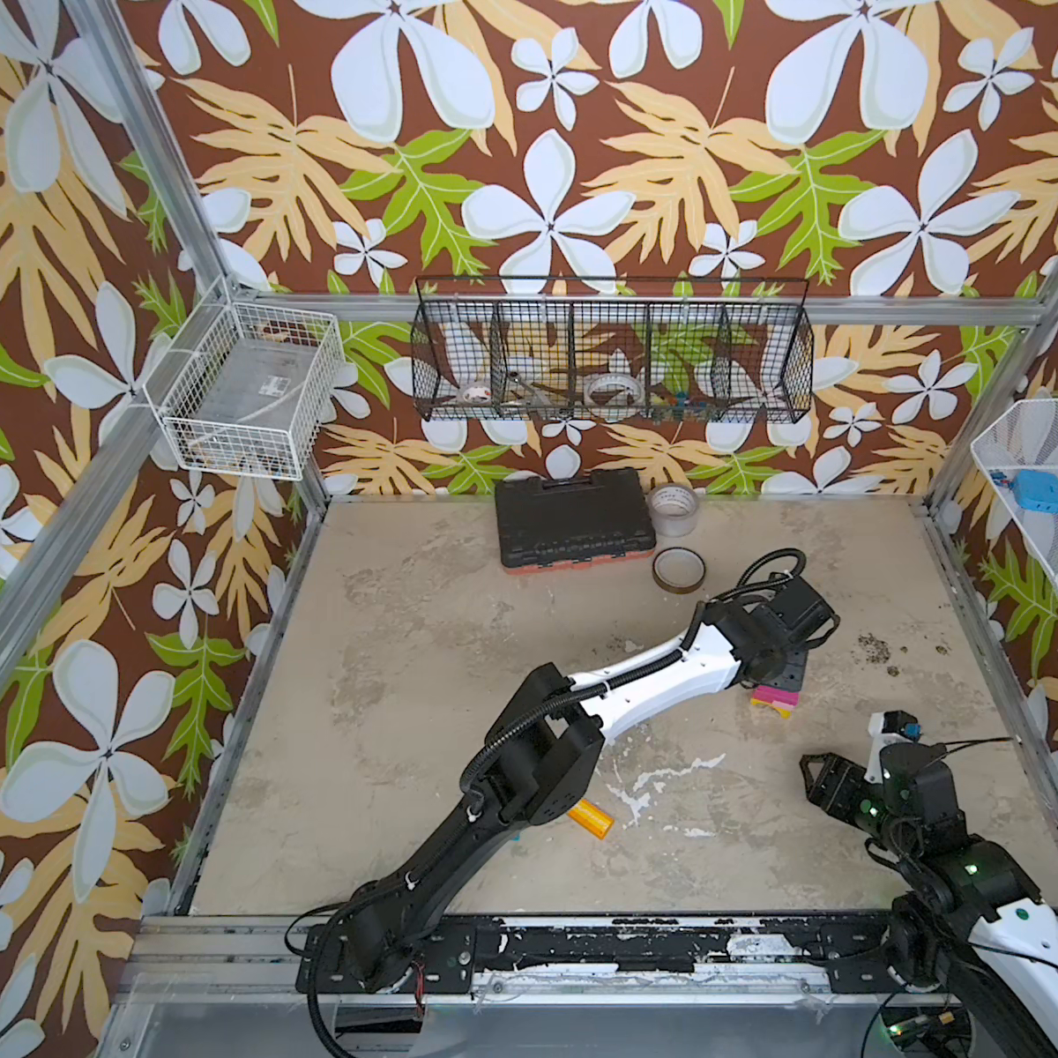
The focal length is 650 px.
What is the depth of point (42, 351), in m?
0.63
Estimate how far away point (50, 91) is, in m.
0.65
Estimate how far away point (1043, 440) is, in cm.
97.5
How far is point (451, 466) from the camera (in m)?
1.21
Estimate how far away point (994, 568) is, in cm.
110.7
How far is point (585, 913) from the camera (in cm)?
79.6
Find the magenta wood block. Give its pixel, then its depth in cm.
(787, 699), 91.4 cm
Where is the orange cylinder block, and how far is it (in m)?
(596, 822), 0.846 m
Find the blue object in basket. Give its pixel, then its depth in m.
(1039, 489), 0.873 m
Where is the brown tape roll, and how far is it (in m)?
(676, 570), 1.111 m
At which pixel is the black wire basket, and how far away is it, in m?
(606, 348), 0.987 m
